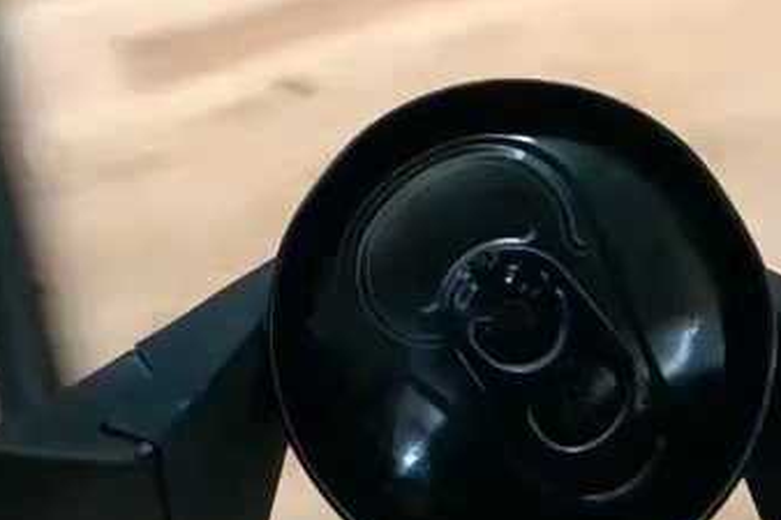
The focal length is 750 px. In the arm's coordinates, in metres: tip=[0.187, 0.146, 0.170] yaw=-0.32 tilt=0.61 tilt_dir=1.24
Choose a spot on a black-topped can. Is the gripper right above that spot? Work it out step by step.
Black-topped can: pixel (518, 322)
Where the gripper would land: (504, 291)
Offset right in the image ≈ -0.001 m
Offset up in the image ≈ -0.006 m
Image right, in the arm's axes = (cos(yaw), sin(yaw)) = (cos(-0.32), sin(-0.32)) = (0.949, -0.315)
Image up, in the arm's axes = (-sin(yaw), cos(yaw)) = (0.315, 0.949)
Move = offset right * image right + offset up * image up = -0.001 * (0.949, -0.315) + (-0.006) * (0.315, 0.949) = (-0.003, -0.005) m
Target = tip + move = (0.187, 0.146) + (-0.003, -0.005) = (0.184, 0.141) m
Distance to move = sqrt((-0.003)^2 + (-0.005)^2) = 0.006 m
Lined up (within 0.02 m)? 0.006 < 0.02, so yes
